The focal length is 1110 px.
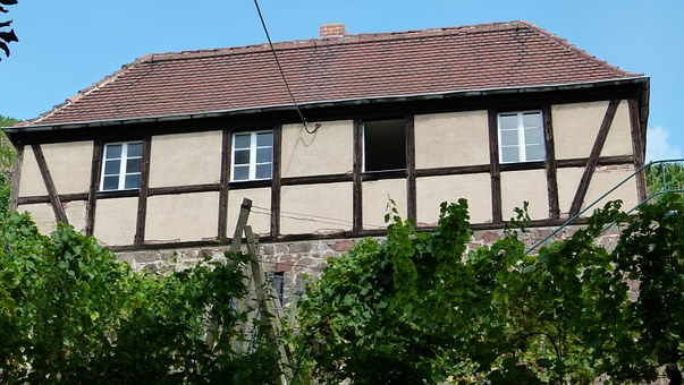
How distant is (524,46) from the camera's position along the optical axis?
16.5 metres

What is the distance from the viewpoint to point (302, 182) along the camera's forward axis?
15.2 m

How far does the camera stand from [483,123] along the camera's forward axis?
1505cm

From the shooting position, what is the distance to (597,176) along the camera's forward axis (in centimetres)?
1442

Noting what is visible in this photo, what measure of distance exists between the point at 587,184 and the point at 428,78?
2.94 m

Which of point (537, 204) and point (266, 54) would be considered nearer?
point (537, 204)

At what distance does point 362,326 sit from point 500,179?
214 inches

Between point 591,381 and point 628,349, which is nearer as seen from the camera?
point 628,349

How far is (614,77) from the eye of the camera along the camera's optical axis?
589 inches

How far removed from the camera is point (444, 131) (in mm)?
15117

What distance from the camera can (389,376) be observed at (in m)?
6.23

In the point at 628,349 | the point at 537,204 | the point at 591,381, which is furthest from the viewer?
the point at 537,204

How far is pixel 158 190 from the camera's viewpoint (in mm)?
15508

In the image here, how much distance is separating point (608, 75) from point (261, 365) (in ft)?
32.7

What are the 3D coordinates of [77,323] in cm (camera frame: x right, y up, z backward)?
(-197, -98, -830)

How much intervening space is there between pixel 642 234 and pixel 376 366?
5.38 ft

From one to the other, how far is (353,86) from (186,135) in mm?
2503

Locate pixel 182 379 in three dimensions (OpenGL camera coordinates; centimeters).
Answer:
(-90, -105, -625)

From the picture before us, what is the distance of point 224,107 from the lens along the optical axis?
16156 millimetres

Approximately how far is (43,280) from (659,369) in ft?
19.4

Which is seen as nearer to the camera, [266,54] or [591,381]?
[591,381]

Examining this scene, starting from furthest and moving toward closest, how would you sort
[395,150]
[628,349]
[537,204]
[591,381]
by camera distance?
[395,150] > [537,204] > [591,381] > [628,349]

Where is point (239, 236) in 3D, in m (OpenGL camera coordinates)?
(-0.89, -0.38, -9.67)
